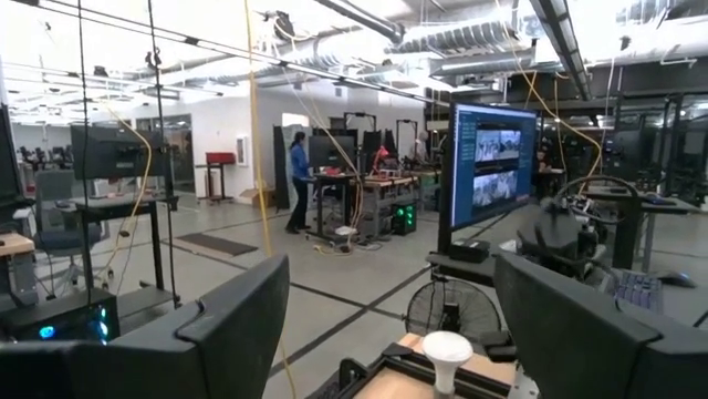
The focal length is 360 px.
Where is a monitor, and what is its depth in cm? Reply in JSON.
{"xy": [492, 131], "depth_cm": 133.0}
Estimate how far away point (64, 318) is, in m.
2.025
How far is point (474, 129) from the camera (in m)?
1.233
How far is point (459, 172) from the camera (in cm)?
120.7
